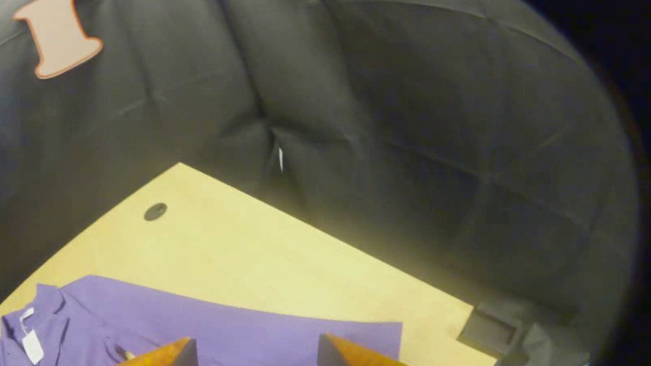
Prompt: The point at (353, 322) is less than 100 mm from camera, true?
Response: nope

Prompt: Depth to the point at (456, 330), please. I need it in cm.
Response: Around 22.2 cm.

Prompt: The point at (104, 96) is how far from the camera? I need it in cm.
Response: It's 39.0 cm away.

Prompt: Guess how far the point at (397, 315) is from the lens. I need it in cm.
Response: It's 24.8 cm away.

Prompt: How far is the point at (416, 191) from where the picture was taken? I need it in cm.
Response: 58.7 cm.

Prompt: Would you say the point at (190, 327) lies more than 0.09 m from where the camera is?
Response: yep

